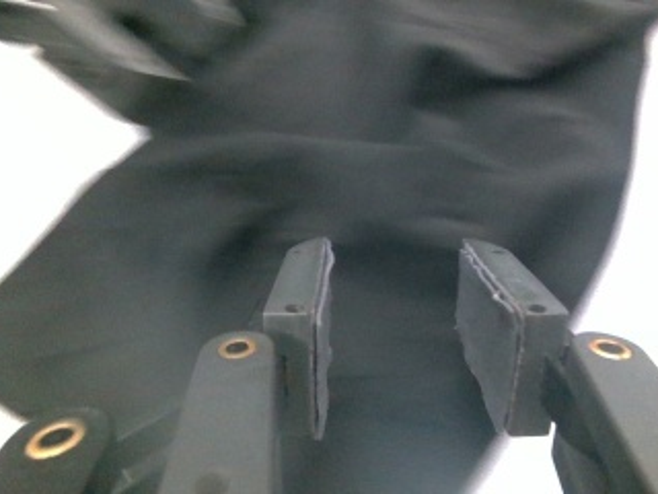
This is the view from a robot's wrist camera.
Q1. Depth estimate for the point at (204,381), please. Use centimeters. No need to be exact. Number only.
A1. 6

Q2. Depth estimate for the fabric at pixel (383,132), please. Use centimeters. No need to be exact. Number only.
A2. 18

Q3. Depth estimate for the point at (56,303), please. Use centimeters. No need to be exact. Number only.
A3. 16

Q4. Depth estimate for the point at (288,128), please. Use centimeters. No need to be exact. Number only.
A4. 19

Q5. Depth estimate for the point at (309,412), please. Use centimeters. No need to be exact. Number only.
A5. 7

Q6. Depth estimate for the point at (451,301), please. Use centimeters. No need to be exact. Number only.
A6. 14

